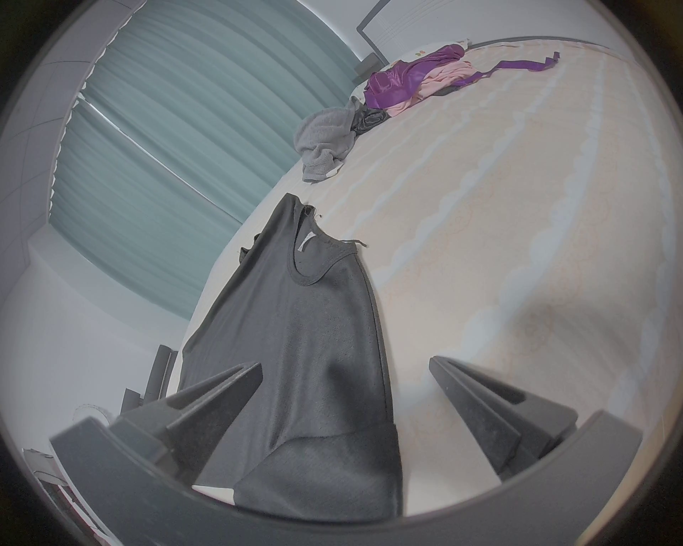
Prompt: what's the real distance the spot at 321,185 to the spot at 270,186
Measure in mm.
Response: 1298

Prompt: The spot at 434,237 and the spot at 321,185: which is further from the camera?
Response: spot at 321,185

Prompt: Which of the two, the spot at 193,215 or the spot at 354,351, is further from the camera?
Response: spot at 193,215

Prompt: What's the distance to the spot at 353,317 from the camera position? Measure in mm.
Response: 130

Prompt: What depth would a depth sensor at the camera report for the spot at 270,186? Measure in mm.
Response: 1408

Prompt: Is the spot at 230,128 in excess of 800 millimeters from the lens?
Response: Yep

